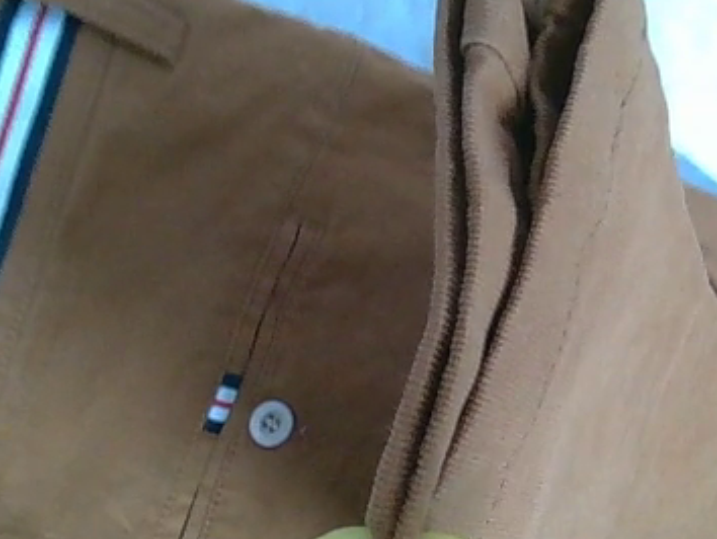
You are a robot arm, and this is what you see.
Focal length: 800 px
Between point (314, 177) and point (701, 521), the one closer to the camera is point (314, 177).
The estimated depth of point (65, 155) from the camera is 226 millimeters.
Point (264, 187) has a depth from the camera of 255 millimeters.
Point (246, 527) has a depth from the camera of 260 millimeters.
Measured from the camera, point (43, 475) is 227 millimeters away.
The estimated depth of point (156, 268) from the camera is 246 millimeters.
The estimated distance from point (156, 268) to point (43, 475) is 67 millimeters.
